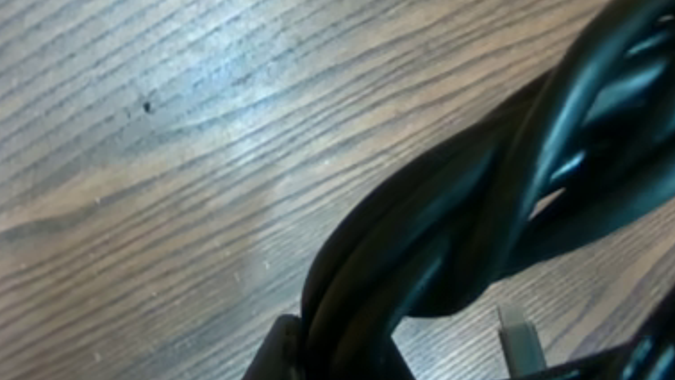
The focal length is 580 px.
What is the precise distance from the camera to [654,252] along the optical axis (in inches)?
11.47

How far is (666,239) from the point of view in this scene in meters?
0.293

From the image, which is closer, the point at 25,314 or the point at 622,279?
the point at 25,314

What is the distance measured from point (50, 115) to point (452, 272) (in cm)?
18.6

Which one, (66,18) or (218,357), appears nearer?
(66,18)

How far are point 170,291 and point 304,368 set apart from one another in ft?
0.516

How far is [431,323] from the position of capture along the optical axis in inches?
10.23

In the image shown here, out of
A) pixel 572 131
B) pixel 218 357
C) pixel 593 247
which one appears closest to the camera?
pixel 572 131

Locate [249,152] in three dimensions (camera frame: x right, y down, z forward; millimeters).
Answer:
(-36, -16, 236)

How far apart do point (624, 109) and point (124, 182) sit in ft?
0.623

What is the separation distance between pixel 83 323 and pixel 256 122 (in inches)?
3.97

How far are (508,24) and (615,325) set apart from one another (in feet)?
0.508

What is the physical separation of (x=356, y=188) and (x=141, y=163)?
0.088 meters

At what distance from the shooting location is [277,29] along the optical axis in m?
0.237

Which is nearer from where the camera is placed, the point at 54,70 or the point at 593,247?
the point at 54,70

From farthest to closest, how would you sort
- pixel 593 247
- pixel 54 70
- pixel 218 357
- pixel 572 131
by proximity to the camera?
pixel 593 247 > pixel 218 357 > pixel 54 70 > pixel 572 131

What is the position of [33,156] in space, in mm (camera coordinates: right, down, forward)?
(-113, -13, 215)

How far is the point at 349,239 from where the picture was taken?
92 millimetres

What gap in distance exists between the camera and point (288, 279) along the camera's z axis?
0.242 metres

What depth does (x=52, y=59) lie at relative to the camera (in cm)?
21.5

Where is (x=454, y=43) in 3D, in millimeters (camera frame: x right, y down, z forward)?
(53, -66, 259)

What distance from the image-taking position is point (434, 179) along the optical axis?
8.4cm

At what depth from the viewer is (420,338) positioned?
0.259 meters
